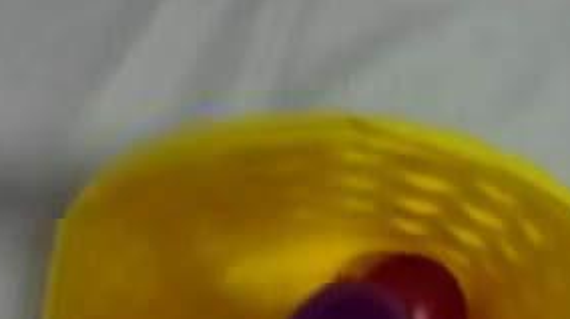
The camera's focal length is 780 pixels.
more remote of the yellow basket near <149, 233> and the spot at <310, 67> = spot at <310, 67>
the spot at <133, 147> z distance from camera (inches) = 15
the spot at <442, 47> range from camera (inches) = 16
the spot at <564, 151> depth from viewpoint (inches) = 14
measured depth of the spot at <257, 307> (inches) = 14
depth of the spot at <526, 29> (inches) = 15
